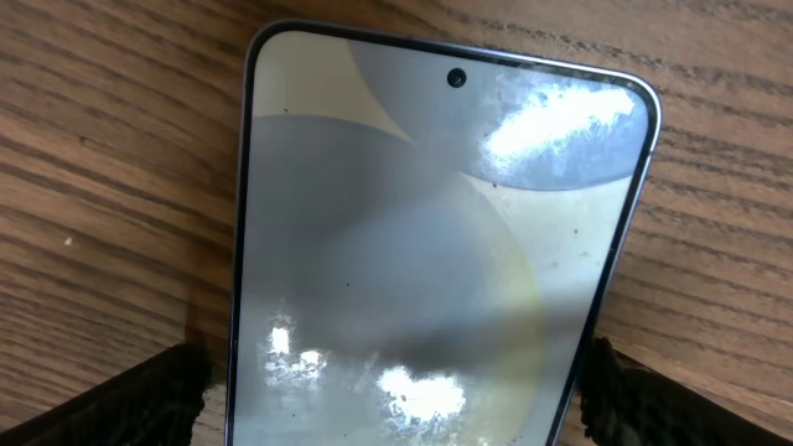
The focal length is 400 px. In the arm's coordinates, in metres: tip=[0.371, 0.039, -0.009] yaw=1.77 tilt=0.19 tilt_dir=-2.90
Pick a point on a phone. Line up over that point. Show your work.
Phone: at (444, 160)
Where the gripper would land: (393, 364)
Error right in the picture ≈ 0.011 m
Error up in the picture ≈ 0.048 m
Picture right, in the arm's axes = (cos(yaw), sin(yaw)) = (cos(1.77), sin(1.77)) = (-0.198, 0.980)
Picture up, in the arm's axes = (-sin(yaw), cos(yaw)) = (-0.980, -0.198)
Move = error right · picture right + error up · picture up = 0.011 · (-0.198, 0.980) + 0.048 · (-0.980, -0.198) = (-0.049, 0.001) m
New position = tip + move = (0.371, 0.039) + (-0.049, 0.001) = (0.322, 0.040) m
Distance to move = √((-0.049)² + 0.001²) = 0.049 m
Already lined up (within 0.02 m)? 0.049 ≥ 0.02, so no
